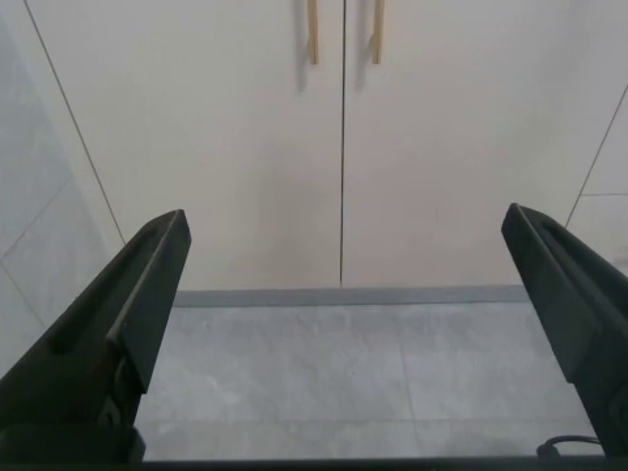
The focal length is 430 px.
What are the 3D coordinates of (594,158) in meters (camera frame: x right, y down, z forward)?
(0.465, -0.127, 0.694)

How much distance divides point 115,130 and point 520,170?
64.8 centimetres

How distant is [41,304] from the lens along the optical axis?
586 millimetres

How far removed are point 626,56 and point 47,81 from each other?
2.643ft

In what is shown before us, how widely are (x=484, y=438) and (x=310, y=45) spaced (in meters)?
0.73

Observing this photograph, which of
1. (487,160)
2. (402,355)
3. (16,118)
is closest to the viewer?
(16,118)

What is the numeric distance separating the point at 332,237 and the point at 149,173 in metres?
0.34

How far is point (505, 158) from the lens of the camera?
0.69m

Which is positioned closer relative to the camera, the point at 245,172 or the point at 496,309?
the point at 245,172

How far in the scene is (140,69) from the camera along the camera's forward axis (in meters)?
0.58

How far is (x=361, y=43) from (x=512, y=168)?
13.02 inches

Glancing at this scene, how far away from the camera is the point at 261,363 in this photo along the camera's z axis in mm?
888

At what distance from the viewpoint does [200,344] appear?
3.018 feet

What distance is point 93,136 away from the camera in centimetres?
64.4

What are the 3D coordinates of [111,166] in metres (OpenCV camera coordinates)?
(-0.323, -0.110, 0.679)

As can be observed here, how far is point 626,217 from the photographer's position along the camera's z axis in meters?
0.79

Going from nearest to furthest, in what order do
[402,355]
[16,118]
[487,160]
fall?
[16,118]
[487,160]
[402,355]

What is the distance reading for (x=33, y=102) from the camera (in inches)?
22.88

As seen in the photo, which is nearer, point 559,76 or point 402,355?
point 559,76

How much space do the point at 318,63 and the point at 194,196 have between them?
304 millimetres

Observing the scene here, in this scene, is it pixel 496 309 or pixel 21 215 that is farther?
pixel 496 309

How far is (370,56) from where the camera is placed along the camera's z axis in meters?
0.58

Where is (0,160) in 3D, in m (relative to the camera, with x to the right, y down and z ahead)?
(-0.382, -0.092, 0.515)
